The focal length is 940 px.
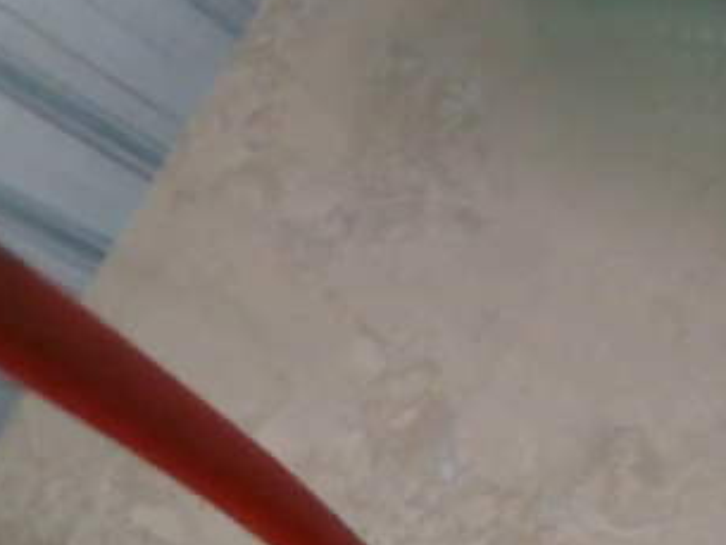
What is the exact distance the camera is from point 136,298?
552 mm

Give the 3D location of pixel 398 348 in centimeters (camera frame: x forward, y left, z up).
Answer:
(38.0, -1.5, -3.1)

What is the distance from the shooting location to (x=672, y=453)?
275 mm

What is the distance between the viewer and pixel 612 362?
304 millimetres

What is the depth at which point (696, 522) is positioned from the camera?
26.0cm

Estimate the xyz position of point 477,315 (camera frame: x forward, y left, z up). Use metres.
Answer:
(0.358, -0.044, -0.017)

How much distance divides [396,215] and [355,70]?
11.1 cm

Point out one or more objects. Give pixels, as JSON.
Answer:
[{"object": "red cable", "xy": [77, 348]}]

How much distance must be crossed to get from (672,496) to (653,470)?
1.1 cm

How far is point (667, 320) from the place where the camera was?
0.30m

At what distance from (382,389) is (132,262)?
249 millimetres

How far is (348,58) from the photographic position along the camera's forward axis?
19.84 inches

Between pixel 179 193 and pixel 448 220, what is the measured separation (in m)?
0.23

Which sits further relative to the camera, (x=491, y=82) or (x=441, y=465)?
(x=491, y=82)

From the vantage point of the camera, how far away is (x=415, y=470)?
0.35 metres

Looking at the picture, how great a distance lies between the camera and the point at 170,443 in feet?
0.15

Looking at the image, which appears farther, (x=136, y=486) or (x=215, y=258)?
(x=215, y=258)

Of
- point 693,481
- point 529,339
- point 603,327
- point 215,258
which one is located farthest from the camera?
point 215,258
